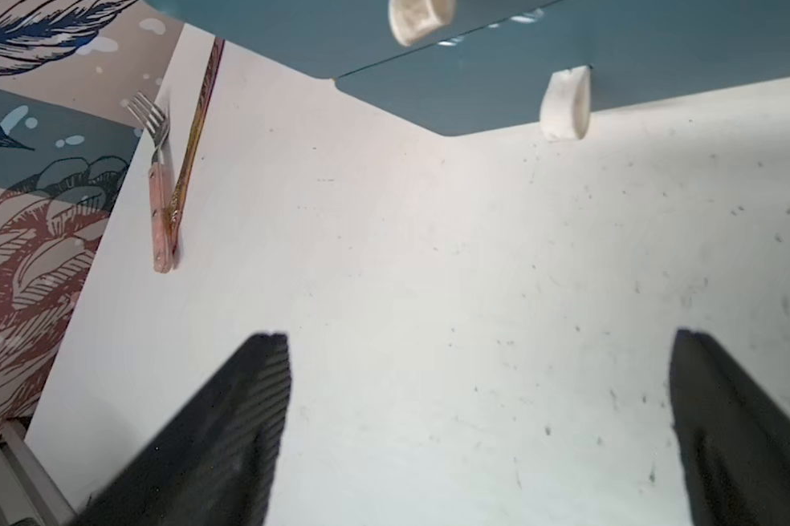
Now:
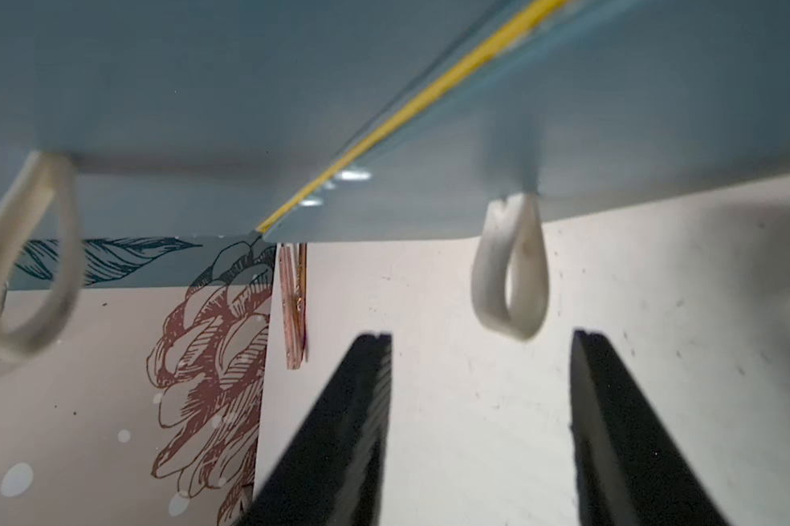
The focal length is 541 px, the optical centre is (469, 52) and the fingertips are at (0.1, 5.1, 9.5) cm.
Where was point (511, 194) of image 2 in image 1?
[576, 66]
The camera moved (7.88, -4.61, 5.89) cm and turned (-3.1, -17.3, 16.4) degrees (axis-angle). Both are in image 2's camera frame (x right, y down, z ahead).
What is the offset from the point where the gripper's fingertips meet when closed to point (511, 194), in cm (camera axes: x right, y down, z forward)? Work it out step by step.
In image 1: (576, 66)
Lens distortion: small
Without the rotation = (576, 66) rotated by (3.1, 17.3, -16.4) degrees = (756, -23)
Disparity in x = 756 − 511 = 245 px
Pixels from centre = 756 − 469 = 287 px
Depth = (focal length × move right − pixels from centre × move ahead) ÷ disparity = (541 × 7.88 − 287 × 5.89) ÷ 245 = (4263.08 − 1690.43) ÷ 245 = 2572.65 ÷ 245 = 10.5 cm
Right of the camera ≈ 0.8 cm
Down from the camera ≈ 2.6 cm
Offset = (right, down, depth) − fingertips = (0.8, 2.6, 10.5) − (0.1, 5.1, 9.5) = (0.7, -2.5, 1.0) cm
Between the fingers? no
